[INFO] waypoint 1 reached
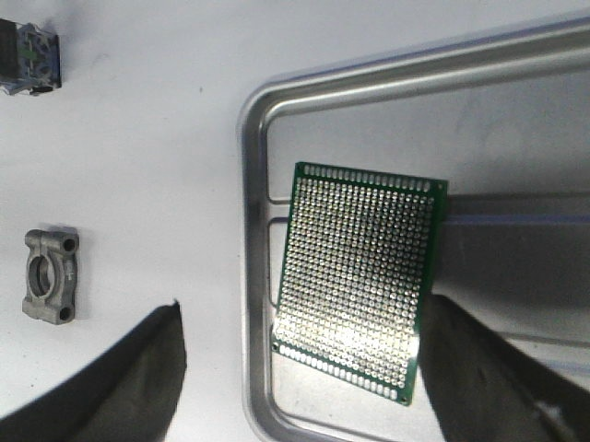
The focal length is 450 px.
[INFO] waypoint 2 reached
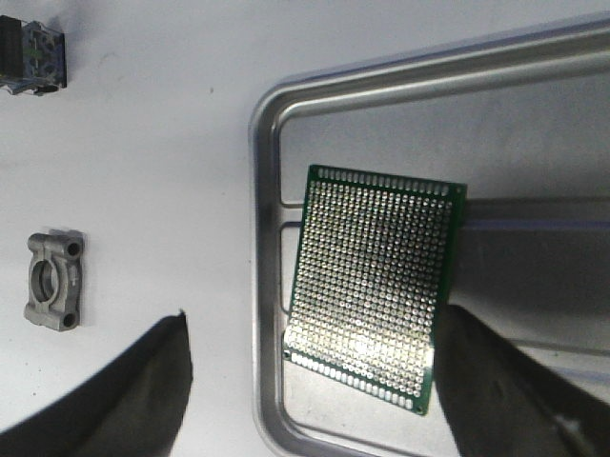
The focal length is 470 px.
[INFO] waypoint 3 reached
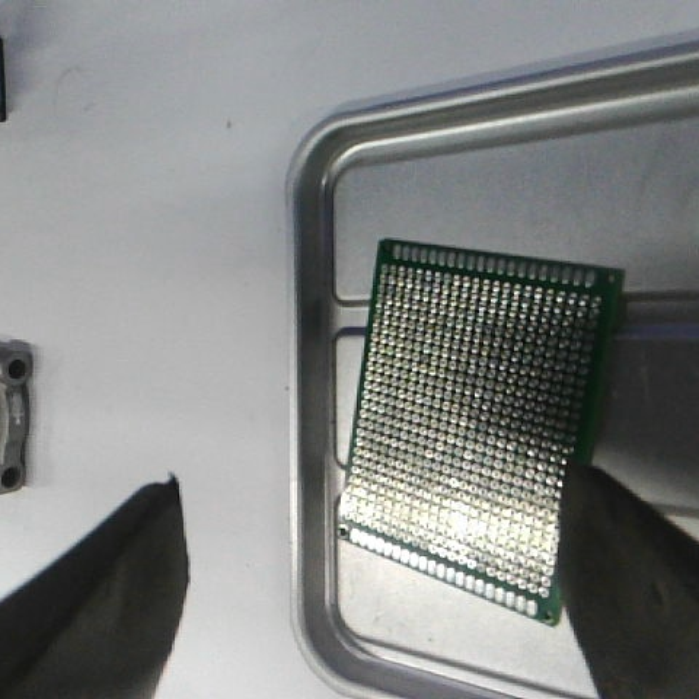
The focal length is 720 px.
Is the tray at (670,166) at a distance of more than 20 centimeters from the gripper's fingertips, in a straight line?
No
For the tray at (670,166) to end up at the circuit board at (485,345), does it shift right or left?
left
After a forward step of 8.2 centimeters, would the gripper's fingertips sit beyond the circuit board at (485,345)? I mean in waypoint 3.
Yes
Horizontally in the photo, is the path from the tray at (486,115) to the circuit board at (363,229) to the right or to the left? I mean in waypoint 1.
left
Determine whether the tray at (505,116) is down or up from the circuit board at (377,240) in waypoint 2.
up
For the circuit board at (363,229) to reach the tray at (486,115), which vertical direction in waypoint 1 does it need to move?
up
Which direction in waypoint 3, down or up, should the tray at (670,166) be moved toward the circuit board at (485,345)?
down
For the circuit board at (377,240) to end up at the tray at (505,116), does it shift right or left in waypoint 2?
right
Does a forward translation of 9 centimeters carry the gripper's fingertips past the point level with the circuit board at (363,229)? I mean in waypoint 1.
Yes
